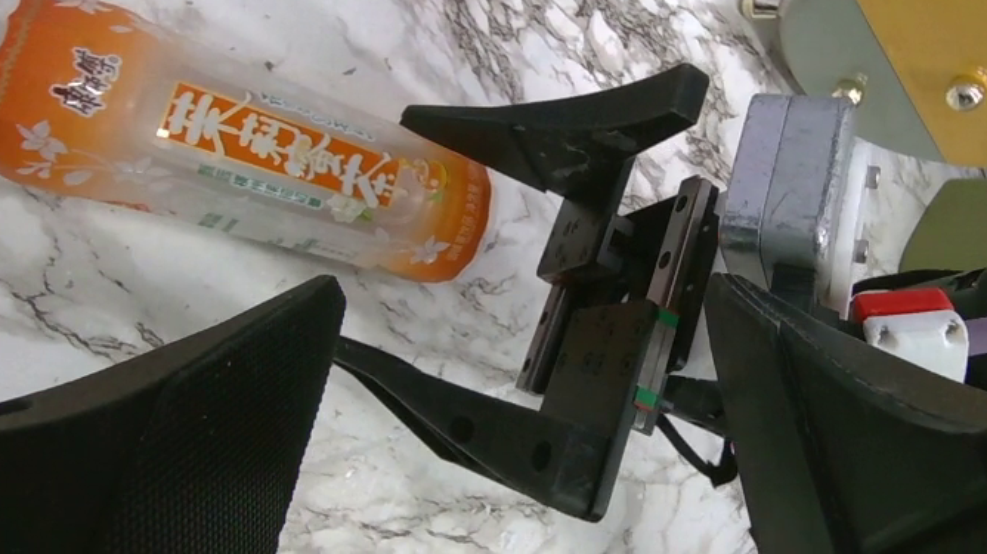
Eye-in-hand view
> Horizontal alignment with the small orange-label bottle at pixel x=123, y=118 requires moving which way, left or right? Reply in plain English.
Left.
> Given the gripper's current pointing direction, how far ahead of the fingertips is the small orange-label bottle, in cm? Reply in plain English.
That'd be 6.4 cm.
